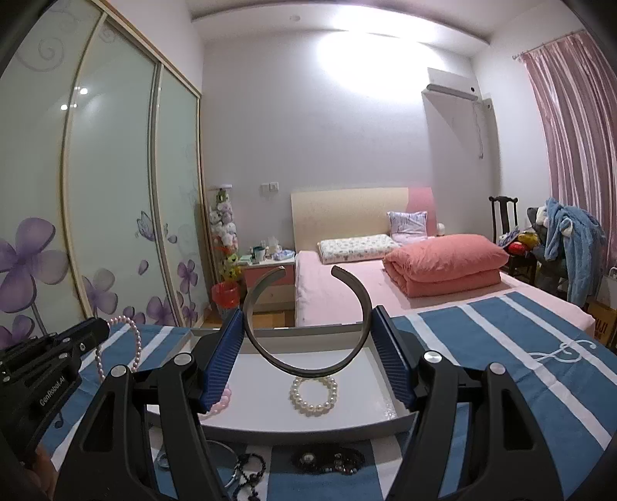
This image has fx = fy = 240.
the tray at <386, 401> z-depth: 23 centimeters
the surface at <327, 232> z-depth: 222 centimeters
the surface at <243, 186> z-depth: 219 centimeters
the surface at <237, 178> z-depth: 218 centimeters
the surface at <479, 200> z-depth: 228 centimeters
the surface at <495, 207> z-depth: 194 centimeters
